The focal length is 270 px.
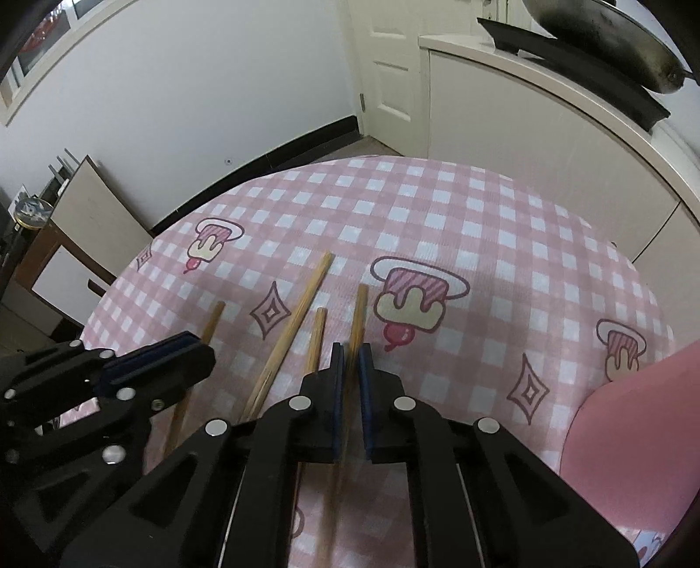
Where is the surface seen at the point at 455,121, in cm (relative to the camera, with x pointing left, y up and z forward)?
(-15.9, 24.4, 32.8)

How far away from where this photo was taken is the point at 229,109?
1012 mm

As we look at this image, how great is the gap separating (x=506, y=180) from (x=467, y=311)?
120 millimetres

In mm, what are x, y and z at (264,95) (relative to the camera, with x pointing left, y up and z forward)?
(419, 941, 1048)

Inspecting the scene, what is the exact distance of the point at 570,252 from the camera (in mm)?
133

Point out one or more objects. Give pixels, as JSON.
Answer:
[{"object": "pink holder", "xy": [634, 437]}]

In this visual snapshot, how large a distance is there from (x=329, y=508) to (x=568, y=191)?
37.0 centimetres

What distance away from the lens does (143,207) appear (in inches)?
43.03

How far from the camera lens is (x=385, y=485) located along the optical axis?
0.308 ft

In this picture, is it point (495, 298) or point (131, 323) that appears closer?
point (495, 298)

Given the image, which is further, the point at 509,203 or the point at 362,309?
the point at 509,203

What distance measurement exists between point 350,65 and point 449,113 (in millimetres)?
1185

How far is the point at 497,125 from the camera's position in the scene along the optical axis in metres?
0.267

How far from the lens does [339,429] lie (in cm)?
7.3

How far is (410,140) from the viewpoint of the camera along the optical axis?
1.167 m

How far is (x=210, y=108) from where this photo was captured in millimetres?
953

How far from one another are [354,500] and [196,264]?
178 mm

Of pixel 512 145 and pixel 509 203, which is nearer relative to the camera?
pixel 509 203
